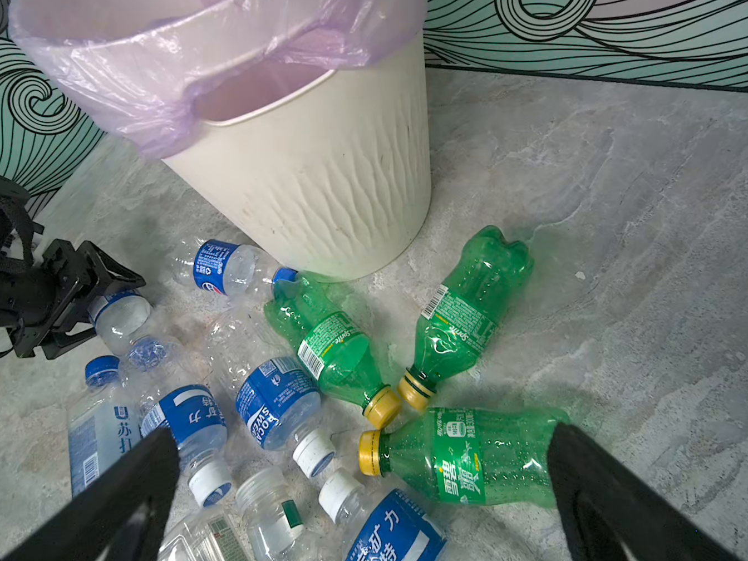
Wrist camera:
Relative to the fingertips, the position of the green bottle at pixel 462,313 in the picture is higher.
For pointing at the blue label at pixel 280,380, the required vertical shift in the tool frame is down.
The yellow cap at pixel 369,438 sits 23.0 cm from the gripper's fingertips.
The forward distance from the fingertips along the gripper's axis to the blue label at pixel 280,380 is 17.5 cm.
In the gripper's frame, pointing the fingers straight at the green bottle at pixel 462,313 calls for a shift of 8.8 cm to the right and 10.9 cm down.
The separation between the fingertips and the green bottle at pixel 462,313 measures 23.4 cm.
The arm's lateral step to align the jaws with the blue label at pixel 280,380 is 6.6 cm to the left.
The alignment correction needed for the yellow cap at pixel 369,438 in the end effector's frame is 1.0 cm to the right and 18.5 cm down.
